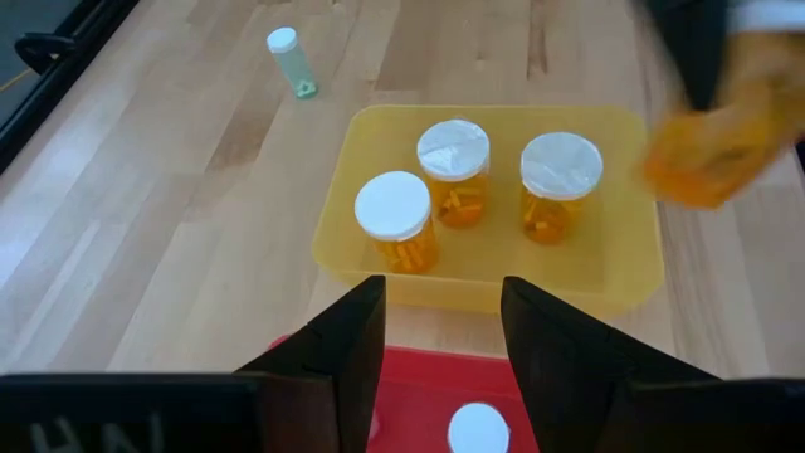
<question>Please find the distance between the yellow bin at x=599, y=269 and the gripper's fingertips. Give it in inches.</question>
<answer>7.8</answer>
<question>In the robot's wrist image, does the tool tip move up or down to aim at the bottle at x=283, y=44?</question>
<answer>up</answer>
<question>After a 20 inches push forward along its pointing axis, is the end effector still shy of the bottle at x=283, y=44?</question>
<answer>no</answer>
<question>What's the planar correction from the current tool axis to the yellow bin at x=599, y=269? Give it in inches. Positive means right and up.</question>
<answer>(4.6, -2.4)</answer>
